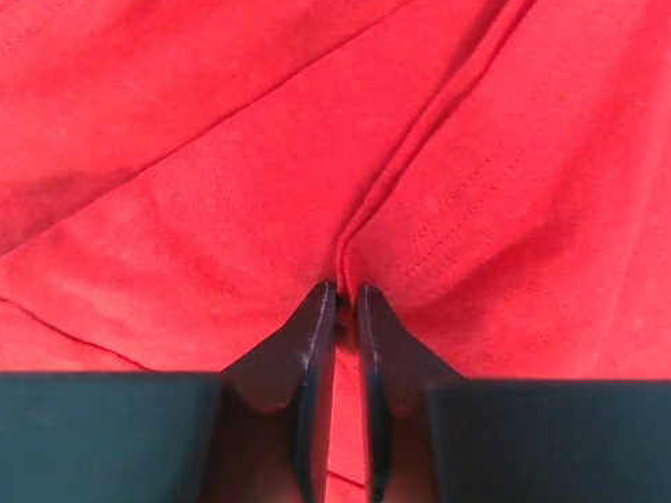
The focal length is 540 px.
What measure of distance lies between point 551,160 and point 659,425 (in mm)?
108

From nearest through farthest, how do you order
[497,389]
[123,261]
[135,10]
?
[497,389] → [135,10] → [123,261]

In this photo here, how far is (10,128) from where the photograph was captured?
127 millimetres

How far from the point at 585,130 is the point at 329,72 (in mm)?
64

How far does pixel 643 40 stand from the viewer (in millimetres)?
118

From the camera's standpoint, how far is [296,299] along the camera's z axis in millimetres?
144

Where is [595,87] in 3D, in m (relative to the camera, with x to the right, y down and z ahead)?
(0.062, -0.039, 0.123)

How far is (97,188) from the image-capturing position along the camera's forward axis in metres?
0.137

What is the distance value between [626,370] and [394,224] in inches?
3.42

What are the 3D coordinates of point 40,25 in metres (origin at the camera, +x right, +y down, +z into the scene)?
(-0.067, -0.051, 0.120)

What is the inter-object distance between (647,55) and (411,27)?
0.181ft

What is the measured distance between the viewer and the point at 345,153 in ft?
0.427

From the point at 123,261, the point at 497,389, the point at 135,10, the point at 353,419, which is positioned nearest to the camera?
the point at 497,389

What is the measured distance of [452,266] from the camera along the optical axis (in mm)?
139

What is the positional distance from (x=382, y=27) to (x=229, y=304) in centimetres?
8.0

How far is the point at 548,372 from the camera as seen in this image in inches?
5.98

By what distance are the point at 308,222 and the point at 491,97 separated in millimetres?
54

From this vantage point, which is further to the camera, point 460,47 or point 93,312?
point 93,312

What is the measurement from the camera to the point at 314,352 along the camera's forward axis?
3.76 inches

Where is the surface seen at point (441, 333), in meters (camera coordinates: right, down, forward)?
(0.029, 0.023, 0.148)

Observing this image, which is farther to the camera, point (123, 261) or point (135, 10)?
point (123, 261)

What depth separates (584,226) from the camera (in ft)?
0.442

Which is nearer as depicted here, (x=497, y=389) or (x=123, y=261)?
(x=497, y=389)
